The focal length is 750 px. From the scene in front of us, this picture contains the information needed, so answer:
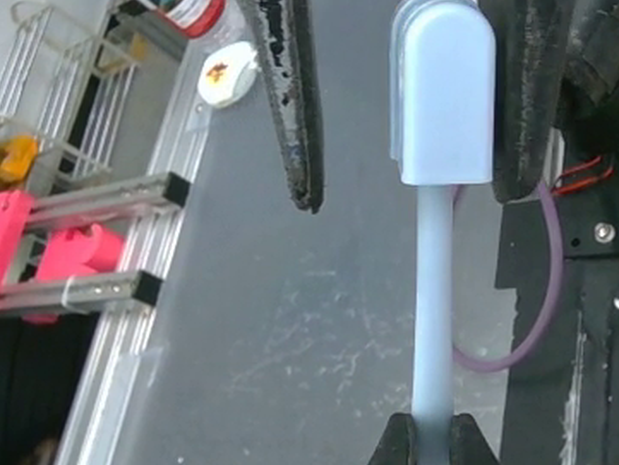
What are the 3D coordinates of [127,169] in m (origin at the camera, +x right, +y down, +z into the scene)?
(-0.590, -0.213, 2.648)

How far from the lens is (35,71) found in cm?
274.5

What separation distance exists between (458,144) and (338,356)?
48.6 centimetres

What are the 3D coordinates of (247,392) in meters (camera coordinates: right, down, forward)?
(-0.048, 0.132, 0.633)

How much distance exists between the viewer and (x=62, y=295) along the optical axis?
83.8 cm

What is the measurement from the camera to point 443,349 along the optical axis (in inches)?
5.15

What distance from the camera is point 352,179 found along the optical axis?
0.650 meters

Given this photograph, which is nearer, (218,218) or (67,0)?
(218,218)

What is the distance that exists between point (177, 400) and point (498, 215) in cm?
33.7

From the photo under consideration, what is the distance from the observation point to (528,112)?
0.108 metres

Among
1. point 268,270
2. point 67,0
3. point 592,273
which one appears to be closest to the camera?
point 592,273

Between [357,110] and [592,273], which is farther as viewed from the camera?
[357,110]

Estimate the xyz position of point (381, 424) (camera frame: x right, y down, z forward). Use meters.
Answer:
(0.053, 0.136, 0.528)

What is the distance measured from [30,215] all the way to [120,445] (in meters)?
0.368

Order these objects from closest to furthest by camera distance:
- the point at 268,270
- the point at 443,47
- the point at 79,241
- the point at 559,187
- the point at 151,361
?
1. the point at 443,47
2. the point at 559,187
3. the point at 268,270
4. the point at 151,361
5. the point at 79,241

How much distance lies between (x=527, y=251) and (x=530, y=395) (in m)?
0.101

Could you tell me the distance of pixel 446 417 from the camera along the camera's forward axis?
0.419 feet

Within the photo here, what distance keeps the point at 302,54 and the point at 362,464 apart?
0.461 metres

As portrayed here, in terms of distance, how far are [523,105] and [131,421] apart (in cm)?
67.2

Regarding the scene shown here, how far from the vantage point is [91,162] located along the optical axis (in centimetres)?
275.7

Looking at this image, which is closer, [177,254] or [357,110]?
[357,110]

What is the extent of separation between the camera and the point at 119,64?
9.622 ft

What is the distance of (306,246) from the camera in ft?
2.155
